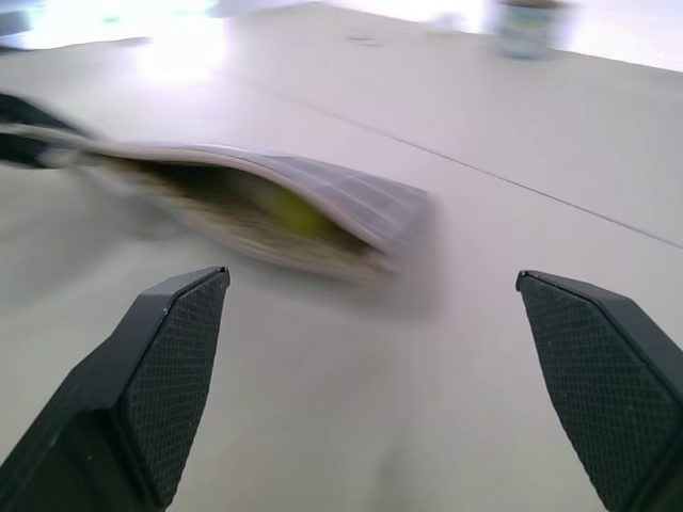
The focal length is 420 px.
| more distant of the surface at (631,351) / the surface at (338,125) | The surface at (338,125). |
| range to the surface at (369,451) | 145mm. |
| the surface at (540,186) or the surface at (394,132) nearer camera | The surface at (540,186). |
| depth to the surface at (499,168) | 322mm. |
